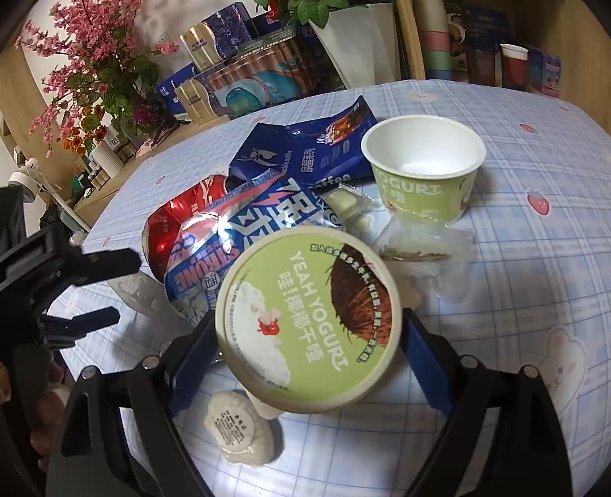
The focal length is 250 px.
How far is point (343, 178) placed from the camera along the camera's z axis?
193 mm

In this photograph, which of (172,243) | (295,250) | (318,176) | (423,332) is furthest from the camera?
(318,176)

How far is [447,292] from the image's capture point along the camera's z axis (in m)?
0.129

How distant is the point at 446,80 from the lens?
1.021ft

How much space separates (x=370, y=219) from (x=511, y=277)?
0.114 m

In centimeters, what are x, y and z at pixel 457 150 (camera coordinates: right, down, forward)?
(11.1, -7.2, 14.5)

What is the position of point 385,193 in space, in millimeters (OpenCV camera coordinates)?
(54, -37, 157)

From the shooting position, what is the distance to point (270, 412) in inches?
4.16

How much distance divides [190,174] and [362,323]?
375 mm

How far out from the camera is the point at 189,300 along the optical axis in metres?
0.139

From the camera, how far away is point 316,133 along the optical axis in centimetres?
26.8

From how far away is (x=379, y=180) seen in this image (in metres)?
0.151

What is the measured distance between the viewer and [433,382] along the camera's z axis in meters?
0.069

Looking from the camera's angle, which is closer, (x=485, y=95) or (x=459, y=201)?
(x=459, y=201)

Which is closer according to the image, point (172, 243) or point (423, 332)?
point (423, 332)

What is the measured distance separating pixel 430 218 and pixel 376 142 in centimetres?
6.8

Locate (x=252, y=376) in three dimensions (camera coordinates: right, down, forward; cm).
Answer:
(-2.2, 5.2, 8.9)

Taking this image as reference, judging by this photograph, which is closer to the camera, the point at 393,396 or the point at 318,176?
the point at 393,396

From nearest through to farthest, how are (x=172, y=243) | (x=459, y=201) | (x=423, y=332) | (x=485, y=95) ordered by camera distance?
(x=423, y=332)
(x=459, y=201)
(x=172, y=243)
(x=485, y=95)

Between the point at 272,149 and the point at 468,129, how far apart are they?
191 mm

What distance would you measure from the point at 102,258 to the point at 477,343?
224 millimetres

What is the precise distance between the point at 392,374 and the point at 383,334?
4.3cm

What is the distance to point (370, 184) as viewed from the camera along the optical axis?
0.671ft
